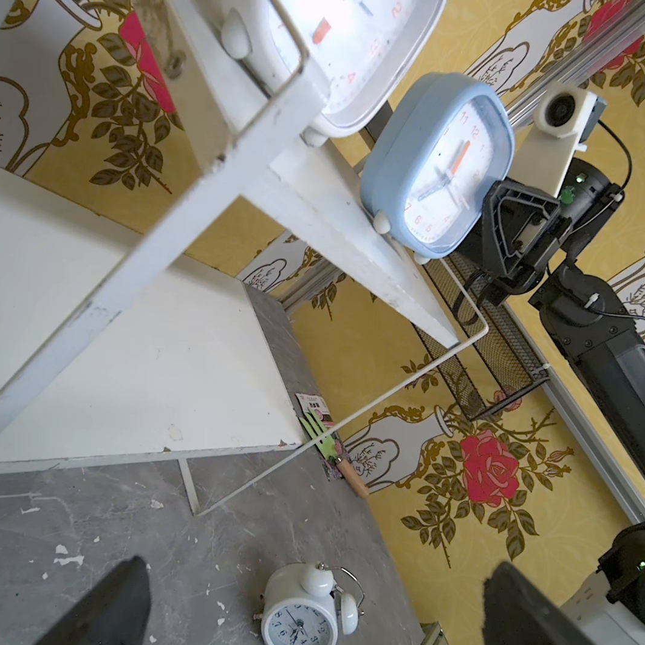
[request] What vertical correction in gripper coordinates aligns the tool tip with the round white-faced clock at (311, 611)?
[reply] It's 331 millimetres down in the gripper's frame.
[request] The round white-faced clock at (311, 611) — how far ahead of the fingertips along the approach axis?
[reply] Still 204 millimetres.
